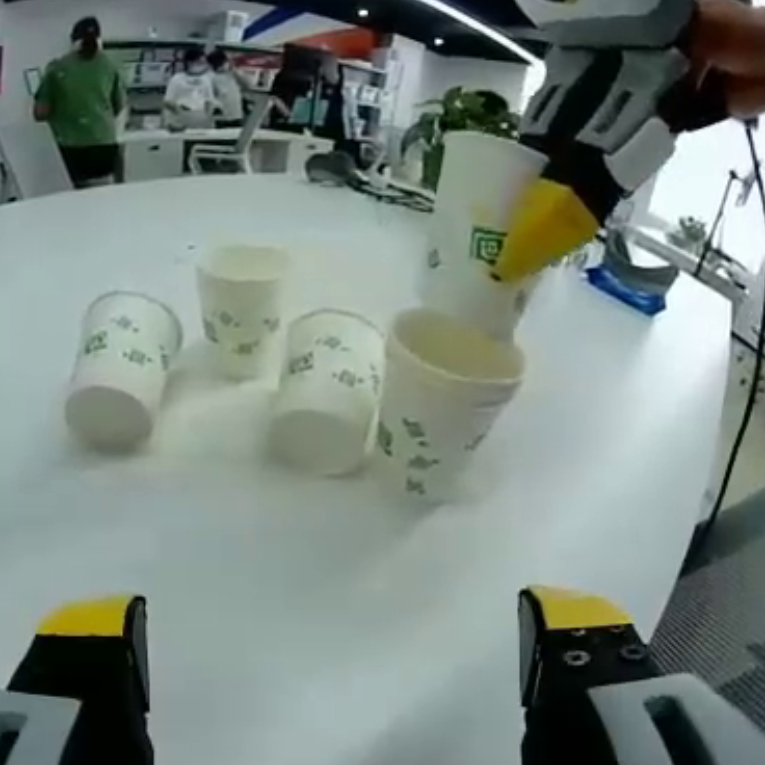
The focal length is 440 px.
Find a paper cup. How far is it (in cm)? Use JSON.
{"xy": [325, 406], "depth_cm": 22.8}
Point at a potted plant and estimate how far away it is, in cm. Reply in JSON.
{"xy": [464, 109], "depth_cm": 68.5}
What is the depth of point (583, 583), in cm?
20.7
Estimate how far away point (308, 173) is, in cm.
106.5
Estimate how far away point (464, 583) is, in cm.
20.5
